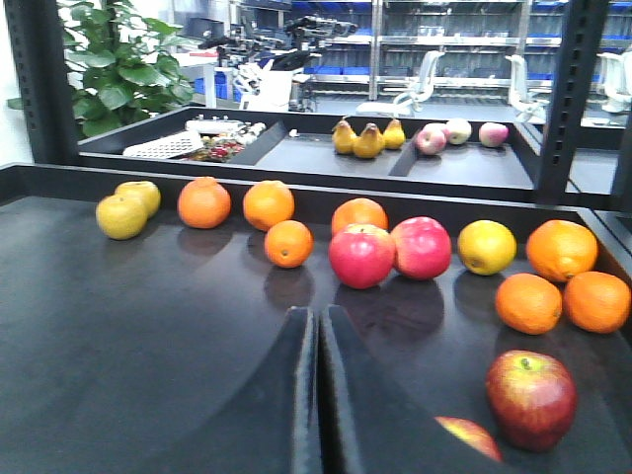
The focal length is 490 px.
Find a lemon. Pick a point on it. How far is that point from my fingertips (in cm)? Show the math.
Where the fingertips would meet: pixel (314, 344), depth ≈ 12.0 cm
Lemon: pixel (486, 244), depth ≈ 72.7 cm
Ahead = object depth - fingertip depth = 72.7 - 12.0 = 60.7 cm
Right of the fingertips ≈ 25.5 cm
Down from the fingertips ≈ 0.3 cm
Distance = sqrt(ahead^2 + right^2 + down^2) = sqrt(60.7^2 + 25.5^2 + 0.3^2) = 65.8 cm
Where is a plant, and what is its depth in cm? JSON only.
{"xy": [132, 79], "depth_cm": 226.1}
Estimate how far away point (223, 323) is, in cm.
58.7
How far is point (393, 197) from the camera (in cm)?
90.2
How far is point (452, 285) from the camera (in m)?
0.729
